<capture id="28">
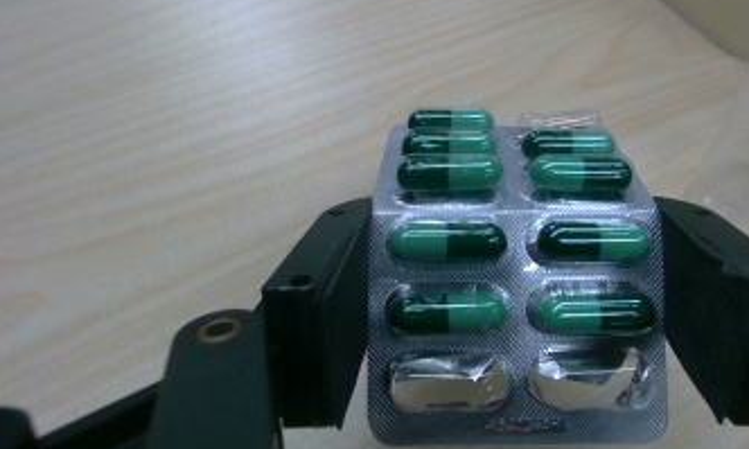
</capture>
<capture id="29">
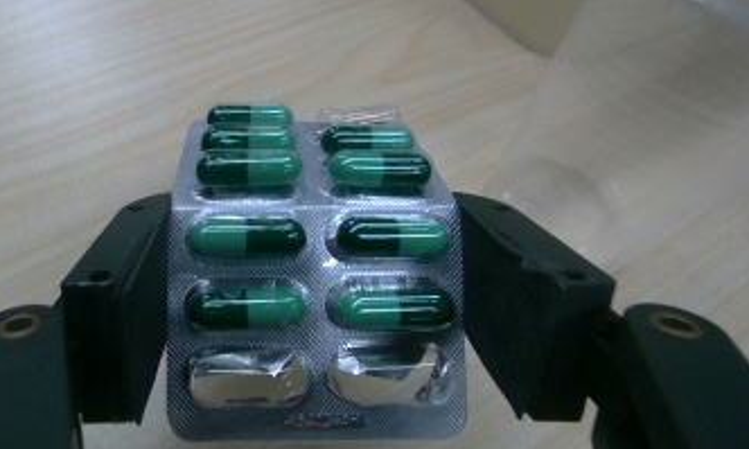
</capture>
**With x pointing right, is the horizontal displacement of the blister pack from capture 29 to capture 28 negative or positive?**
Positive.

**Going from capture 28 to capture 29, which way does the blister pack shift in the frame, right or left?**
Left.

